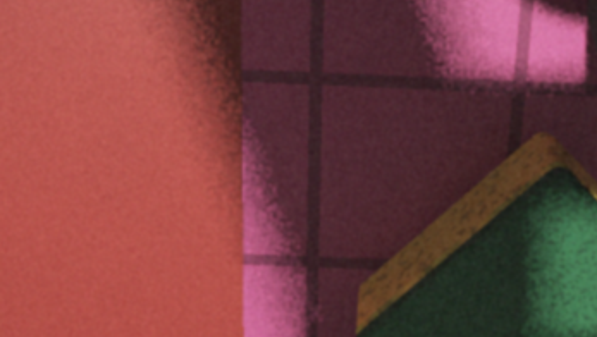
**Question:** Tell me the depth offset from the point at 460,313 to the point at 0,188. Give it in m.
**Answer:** Approx. 0.035 meters

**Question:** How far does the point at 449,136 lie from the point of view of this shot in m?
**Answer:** Approx. 0.237 meters

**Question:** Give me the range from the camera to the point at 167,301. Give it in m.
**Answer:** Approx. 0.265 meters

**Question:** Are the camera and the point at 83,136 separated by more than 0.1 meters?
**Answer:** Yes

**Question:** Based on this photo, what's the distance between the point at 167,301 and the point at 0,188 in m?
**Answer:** Approx. 0.054 meters

